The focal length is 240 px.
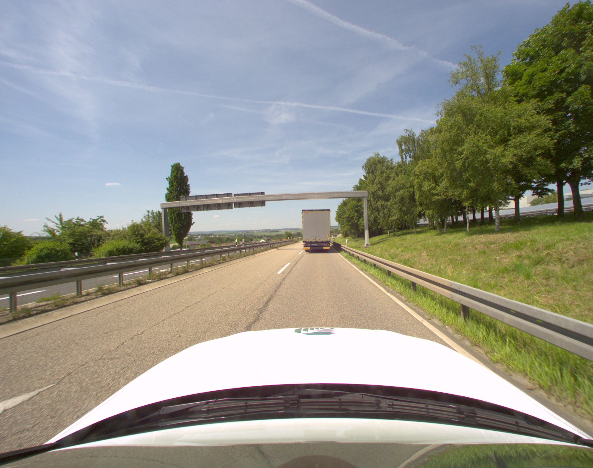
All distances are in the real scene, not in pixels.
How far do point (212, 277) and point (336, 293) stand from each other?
5.56m

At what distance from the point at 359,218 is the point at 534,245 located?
119 feet

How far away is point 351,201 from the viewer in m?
45.8

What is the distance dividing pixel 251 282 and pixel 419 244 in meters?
14.5

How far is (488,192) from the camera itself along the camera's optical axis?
12.6 meters

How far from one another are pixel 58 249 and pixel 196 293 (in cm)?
1831

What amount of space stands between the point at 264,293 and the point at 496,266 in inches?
322

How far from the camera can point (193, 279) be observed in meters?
9.68

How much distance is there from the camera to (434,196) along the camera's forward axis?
19.5 m

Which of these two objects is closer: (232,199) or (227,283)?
(227,283)

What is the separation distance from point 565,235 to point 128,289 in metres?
15.0

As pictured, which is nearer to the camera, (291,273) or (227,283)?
(227,283)

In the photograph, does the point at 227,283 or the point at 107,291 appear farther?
the point at 227,283

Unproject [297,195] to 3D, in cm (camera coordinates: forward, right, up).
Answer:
(2868, 18, 446)

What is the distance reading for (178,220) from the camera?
3539cm

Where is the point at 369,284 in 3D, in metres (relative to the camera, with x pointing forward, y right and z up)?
(7.61, 2.34, -1.57)

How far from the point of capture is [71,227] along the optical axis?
96.5 feet

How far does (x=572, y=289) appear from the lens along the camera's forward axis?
544cm

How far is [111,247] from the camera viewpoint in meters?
23.8

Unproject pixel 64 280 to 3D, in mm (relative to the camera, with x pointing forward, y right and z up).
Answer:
(5923, -5283, -1043)

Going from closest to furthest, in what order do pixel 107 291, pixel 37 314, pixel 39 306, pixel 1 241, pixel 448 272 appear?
1. pixel 37 314
2. pixel 39 306
3. pixel 107 291
4. pixel 448 272
5. pixel 1 241

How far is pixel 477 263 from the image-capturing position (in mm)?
9737

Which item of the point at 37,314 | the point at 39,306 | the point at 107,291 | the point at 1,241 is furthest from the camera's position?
the point at 1,241
